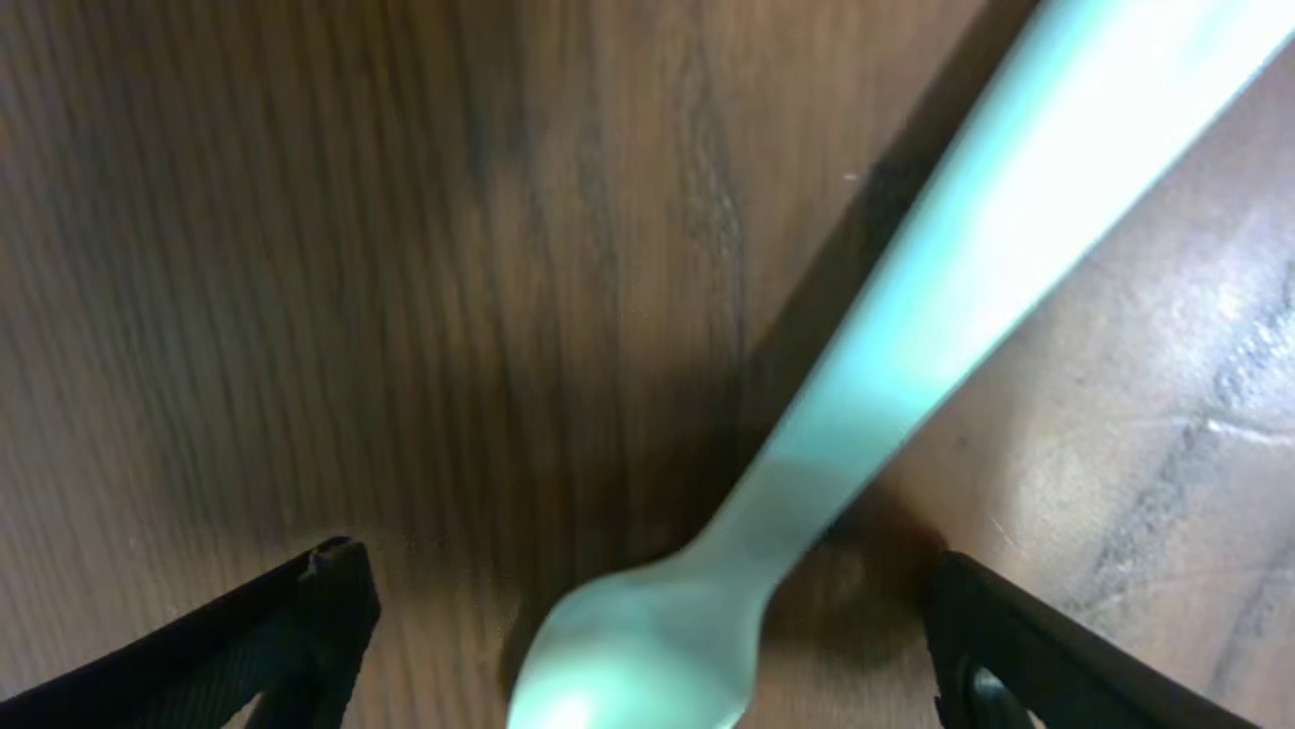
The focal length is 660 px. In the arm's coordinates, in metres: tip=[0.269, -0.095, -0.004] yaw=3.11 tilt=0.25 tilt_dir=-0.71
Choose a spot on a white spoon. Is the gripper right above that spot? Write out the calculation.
White spoon: at (1126, 69)
Spot straight below the gripper: (645, 587)
Error right in the image: about 0.052 m
Error up in the image: about 0.071 m
Image right, in the arm's axes = (cos(yaw), sin(yaw)) = (cos(3.11), sin(3.11)) = (-1.000, 0.032)
Image up, in the arm's axes = (-sin(yaw), cos(yaw)) = (-0.032, -1.000)
Move = error right * image right + error up * image up = 0.052 * (-1.000, 0.032) + 0.071 * (-0.032, -1.000) = (-0.054, -0.069) m
Target = tip + move = (0.269, -0.095) + (-0.054, -0.069) = (0.215, -0.164) m
Length of the move = sqrt((-0.054)^2 + (-0.069)^2) = 0.088 m
Lined up (within 0.02 m)? 0.088 >= 0.02, so no
